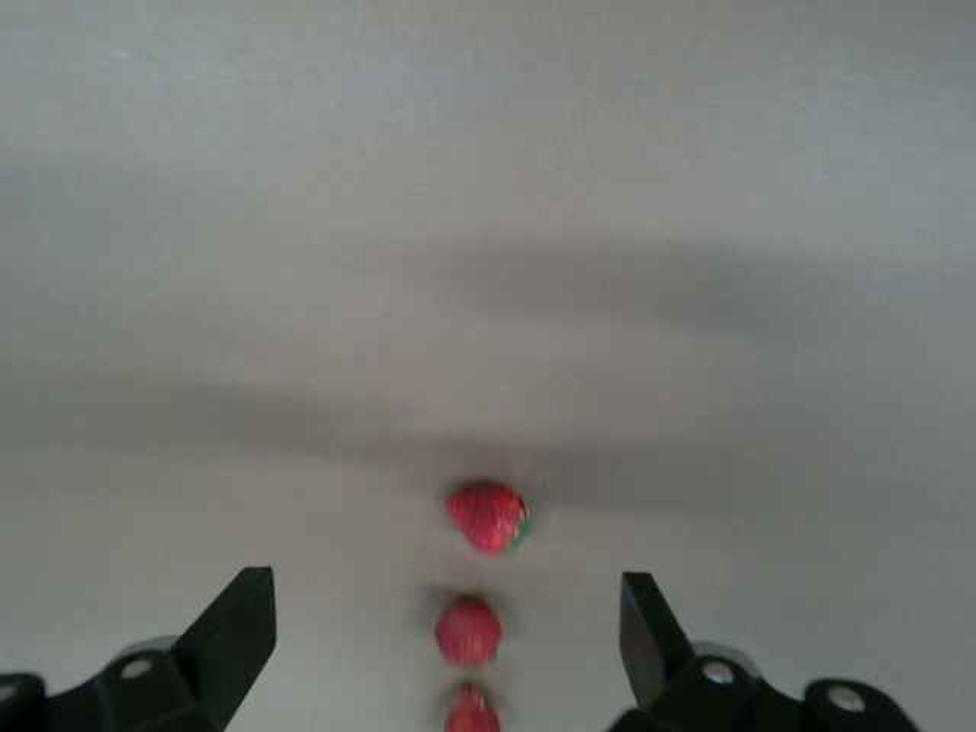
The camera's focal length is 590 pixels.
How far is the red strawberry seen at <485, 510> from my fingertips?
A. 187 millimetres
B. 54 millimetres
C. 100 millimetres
C

